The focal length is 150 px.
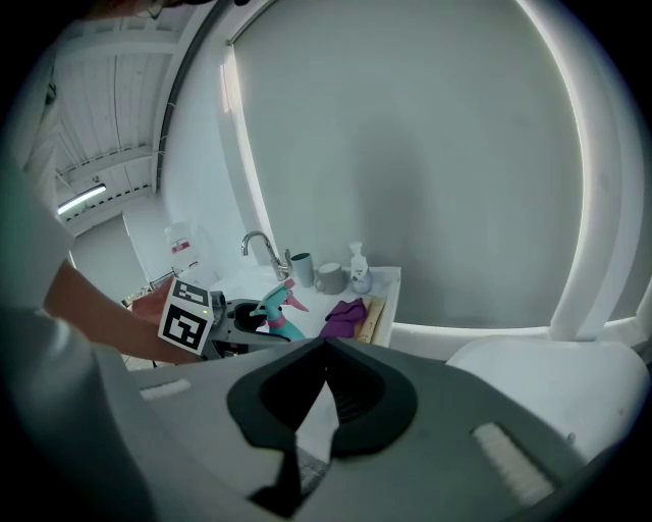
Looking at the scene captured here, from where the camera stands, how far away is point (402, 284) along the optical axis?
2.111 ft

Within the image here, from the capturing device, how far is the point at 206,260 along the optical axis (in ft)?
4.568

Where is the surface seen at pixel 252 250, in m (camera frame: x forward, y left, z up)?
(0.849, 0.433, 0.060)

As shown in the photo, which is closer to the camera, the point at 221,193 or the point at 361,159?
the point at 361,159

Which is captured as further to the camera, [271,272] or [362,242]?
[271,272]

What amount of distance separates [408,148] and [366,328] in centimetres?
56.8

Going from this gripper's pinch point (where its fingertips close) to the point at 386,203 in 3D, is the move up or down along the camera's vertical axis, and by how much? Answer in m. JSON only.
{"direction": "up", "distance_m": 0.267}

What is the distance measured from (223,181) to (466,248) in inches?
47.35

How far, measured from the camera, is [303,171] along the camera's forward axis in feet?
2.120

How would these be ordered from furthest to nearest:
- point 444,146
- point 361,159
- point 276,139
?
point 276,139, point 361,159, point 444,146

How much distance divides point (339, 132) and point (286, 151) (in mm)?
282

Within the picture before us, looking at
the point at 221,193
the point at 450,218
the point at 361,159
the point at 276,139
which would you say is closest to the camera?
the point at 450,218

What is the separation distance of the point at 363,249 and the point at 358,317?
36.5cm

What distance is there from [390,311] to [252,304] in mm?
339

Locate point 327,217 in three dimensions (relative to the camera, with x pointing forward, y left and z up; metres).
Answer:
(0.694, -0.006, 0.198)

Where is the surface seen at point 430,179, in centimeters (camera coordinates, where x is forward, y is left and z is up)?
(42.1, -34.6, 26.8)

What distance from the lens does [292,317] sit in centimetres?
49.1

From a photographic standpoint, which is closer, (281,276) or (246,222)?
(281,276)

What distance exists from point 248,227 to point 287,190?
0.310m

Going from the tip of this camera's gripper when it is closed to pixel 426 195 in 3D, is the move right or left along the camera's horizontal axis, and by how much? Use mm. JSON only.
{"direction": "right", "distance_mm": 349}

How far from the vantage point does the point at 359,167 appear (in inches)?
20.63

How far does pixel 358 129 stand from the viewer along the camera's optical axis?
457 millimetres

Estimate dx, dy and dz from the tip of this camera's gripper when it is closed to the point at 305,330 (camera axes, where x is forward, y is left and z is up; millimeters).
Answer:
(325, 56, -155)

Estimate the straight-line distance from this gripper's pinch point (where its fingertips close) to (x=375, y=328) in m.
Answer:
0.294

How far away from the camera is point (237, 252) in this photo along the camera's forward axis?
3.156 ft

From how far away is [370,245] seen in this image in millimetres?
644

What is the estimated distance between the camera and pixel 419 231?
1.694ft
